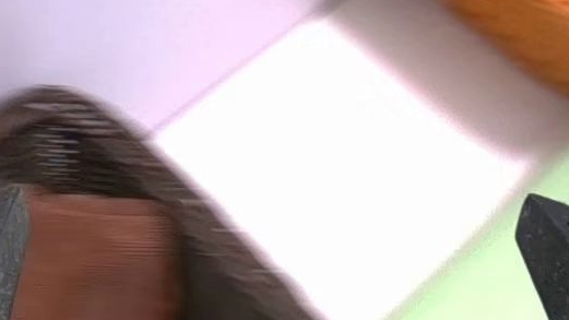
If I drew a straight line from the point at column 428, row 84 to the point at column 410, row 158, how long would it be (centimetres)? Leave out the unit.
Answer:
5.4
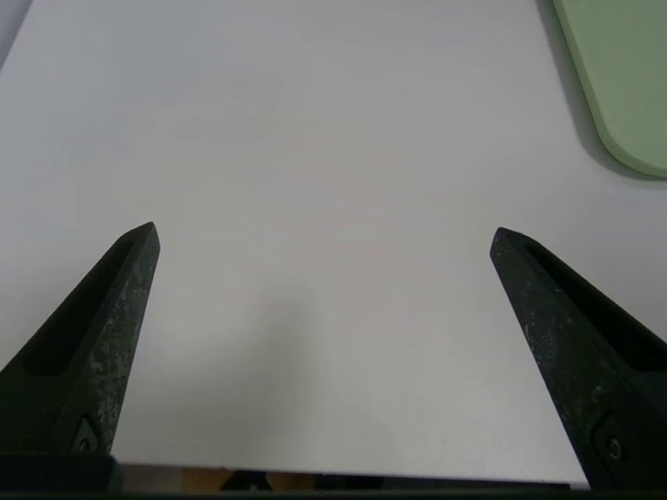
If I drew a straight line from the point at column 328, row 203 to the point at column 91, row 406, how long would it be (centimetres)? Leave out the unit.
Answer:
21.0
